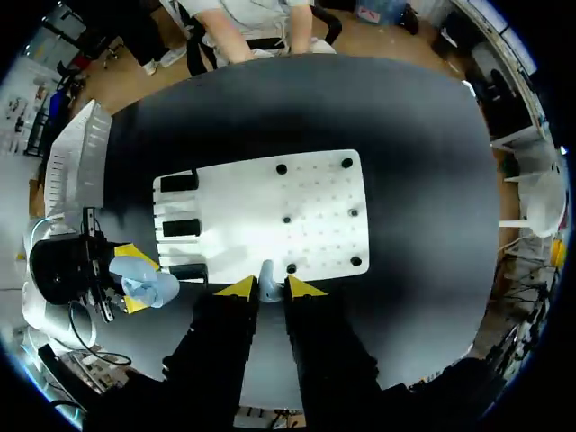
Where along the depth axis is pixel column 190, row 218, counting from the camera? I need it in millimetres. 240
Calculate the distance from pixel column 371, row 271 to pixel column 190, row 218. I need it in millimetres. 254
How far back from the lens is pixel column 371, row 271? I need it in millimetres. 223
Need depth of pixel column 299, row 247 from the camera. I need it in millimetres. 226
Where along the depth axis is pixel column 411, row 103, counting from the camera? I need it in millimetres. 216
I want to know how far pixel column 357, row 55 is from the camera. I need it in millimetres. 224
